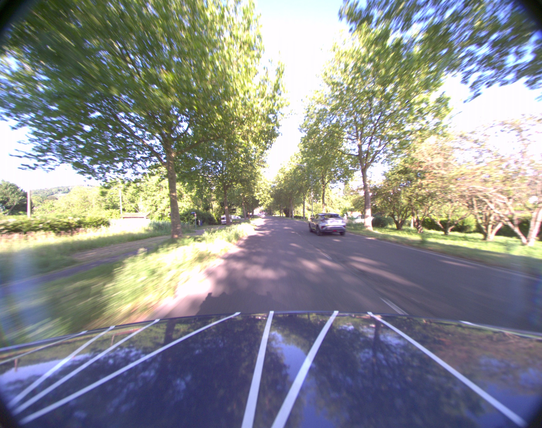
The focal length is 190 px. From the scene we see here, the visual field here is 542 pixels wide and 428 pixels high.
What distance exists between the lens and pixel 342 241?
1030cm

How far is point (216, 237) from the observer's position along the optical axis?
34.7 ft

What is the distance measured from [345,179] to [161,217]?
110 ft

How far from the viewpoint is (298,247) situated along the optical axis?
9.20 m

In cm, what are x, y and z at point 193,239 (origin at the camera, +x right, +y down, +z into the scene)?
(-470, 142, 1139)

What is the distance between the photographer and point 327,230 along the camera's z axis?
1096 centimetres

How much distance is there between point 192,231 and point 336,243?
79.4 ft

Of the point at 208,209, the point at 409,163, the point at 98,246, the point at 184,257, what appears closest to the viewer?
the point at 184,257

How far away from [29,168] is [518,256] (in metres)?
25.4

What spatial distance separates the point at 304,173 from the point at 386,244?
25599 millimetres

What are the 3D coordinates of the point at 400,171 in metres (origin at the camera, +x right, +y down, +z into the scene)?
(14.17, -4.95, 20.93)

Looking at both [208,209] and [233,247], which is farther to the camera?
[208,209]

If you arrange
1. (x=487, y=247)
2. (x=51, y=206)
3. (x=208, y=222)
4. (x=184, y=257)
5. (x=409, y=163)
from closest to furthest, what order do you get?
(x=184, y=257)
(x=487, y=247)
(x=409, y=163)
(x=208, y=222)
(x=51, y=206)

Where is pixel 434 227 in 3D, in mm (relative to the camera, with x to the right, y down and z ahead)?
(23108, 1670, 27020)

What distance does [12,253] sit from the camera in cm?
1066

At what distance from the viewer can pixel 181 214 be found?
3588 centimetres

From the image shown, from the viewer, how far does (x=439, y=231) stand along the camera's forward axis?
2395 centimetres

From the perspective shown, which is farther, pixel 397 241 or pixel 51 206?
pixel 51 206

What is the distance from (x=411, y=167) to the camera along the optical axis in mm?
16942

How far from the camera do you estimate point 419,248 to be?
25.1 feet

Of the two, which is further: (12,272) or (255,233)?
(255,233)

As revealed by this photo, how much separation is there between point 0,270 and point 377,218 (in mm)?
38988

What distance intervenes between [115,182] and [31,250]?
19.6ft
